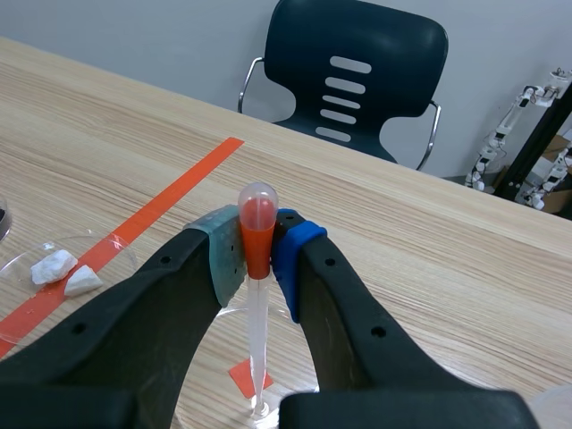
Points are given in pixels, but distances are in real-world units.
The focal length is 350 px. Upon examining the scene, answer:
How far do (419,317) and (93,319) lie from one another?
24.2cm

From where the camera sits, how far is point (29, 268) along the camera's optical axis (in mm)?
240

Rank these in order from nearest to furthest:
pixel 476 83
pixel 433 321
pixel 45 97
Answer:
pixel 433 321 < pixel 45 97 < pixel 476 83

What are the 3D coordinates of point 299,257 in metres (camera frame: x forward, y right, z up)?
(0.093, 0.002, -0.012)

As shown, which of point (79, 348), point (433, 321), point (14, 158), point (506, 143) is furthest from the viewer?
point (506, 143)

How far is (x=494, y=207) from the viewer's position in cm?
38.0

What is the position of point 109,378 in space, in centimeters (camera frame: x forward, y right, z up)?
(6.1, -3.2, -2.9)

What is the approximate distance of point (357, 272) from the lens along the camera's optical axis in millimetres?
282

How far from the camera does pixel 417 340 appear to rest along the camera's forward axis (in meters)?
0.243

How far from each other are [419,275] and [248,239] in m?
0.224

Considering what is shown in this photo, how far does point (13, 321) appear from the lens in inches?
8.30

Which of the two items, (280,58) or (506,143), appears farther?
(506,143)

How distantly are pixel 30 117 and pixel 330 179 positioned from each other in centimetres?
33.8

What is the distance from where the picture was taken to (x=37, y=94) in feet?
1.389

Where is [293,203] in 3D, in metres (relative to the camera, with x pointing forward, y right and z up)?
(0.336, 0.002, 0.009)

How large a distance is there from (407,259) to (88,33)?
3.259 feet

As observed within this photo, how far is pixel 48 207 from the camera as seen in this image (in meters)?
0.286

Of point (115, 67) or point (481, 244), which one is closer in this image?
point (481, 244)

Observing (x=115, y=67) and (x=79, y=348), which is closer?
(x=79, y=348)

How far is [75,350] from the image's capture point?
0.056m

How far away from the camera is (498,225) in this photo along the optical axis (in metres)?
0.357

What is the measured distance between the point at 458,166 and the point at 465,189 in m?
1.329

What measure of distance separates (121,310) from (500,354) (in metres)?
0.266
